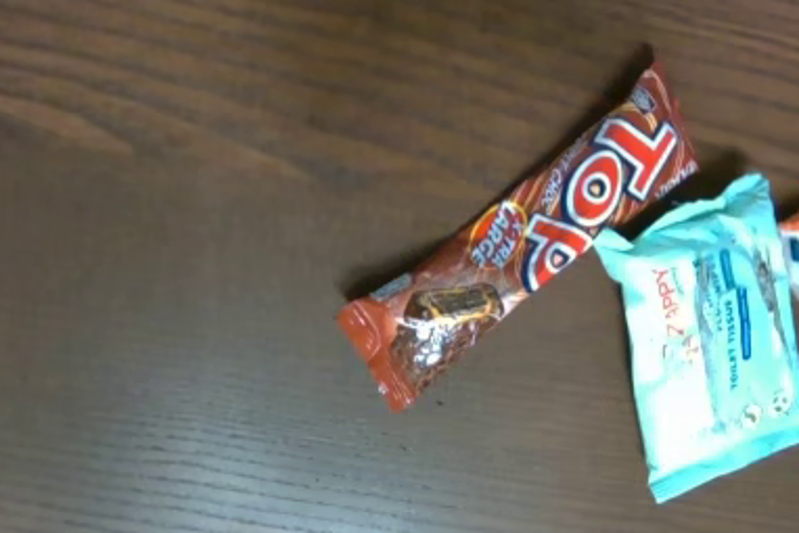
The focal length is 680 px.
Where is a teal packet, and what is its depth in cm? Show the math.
Position in the image: (699, 272)
Edges: (680, 207), (739, 469)
Span in pixels = sqrt((739 - 680)^2 + (469 - 207)^2) = 269 px
True span ≈ 12.1 cm
Depth = focal length * true span / span in pixels = 680 * 12.1 / 269 = 30.6 cm
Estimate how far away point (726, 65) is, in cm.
30.4
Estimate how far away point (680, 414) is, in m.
0.29
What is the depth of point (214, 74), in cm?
28.3
